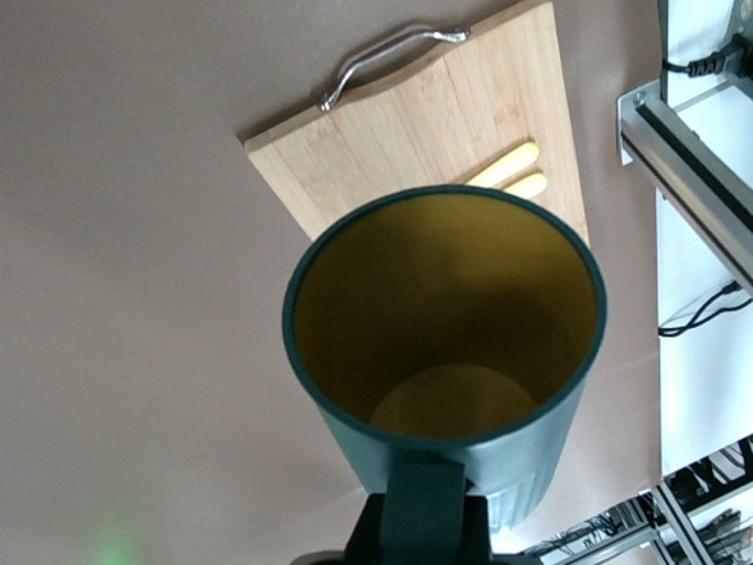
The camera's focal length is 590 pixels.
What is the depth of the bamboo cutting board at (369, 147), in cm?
47.1
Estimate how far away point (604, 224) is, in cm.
63.9
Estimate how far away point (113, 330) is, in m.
0.508
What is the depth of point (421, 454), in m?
0.135
